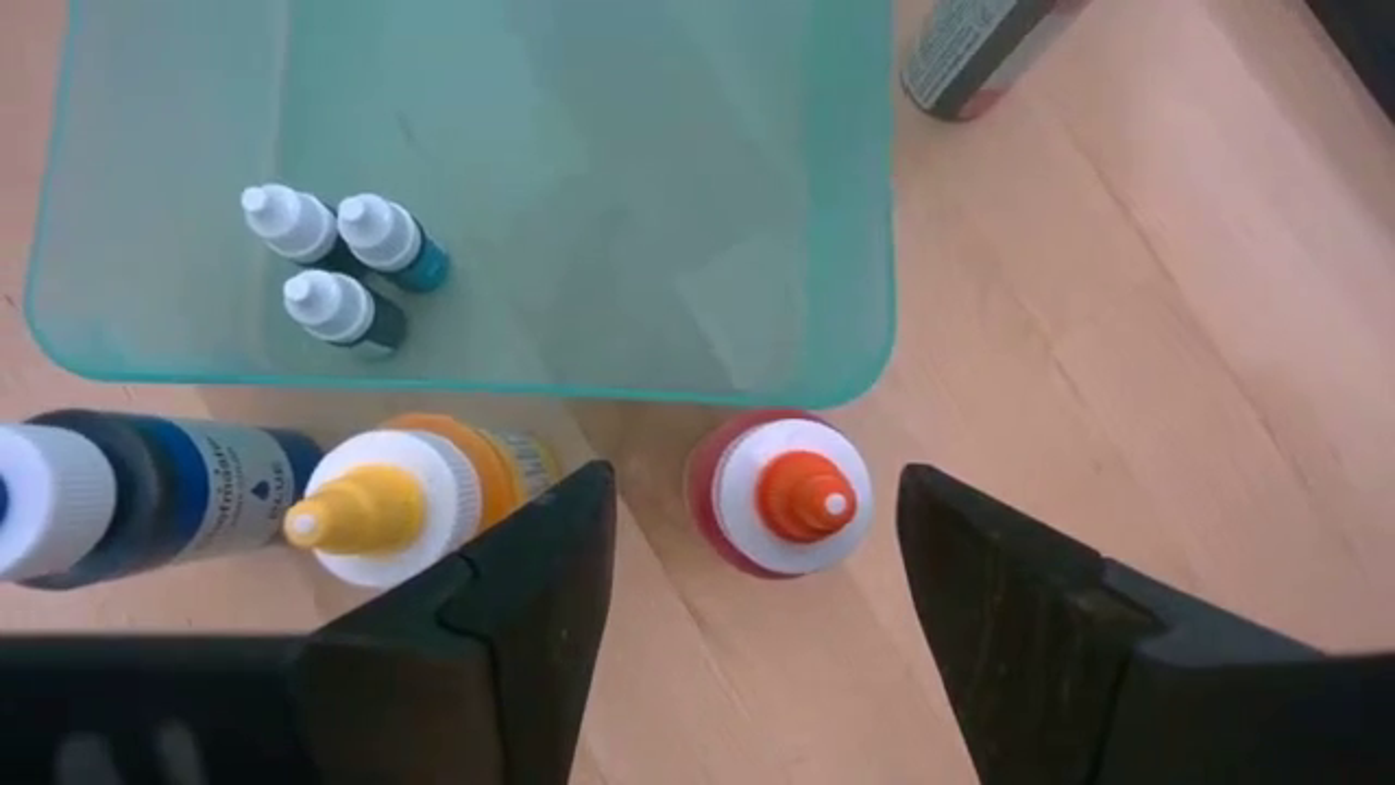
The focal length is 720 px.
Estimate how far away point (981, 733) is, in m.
0.085
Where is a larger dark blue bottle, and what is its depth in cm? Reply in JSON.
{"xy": [131, 500], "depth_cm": 13.5}
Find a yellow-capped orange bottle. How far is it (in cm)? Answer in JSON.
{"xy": [404, 500], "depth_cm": 11.4}
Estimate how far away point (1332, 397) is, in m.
0.230
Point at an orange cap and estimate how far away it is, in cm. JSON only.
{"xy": [779, 500], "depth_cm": 12.3}
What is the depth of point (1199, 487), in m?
0.225
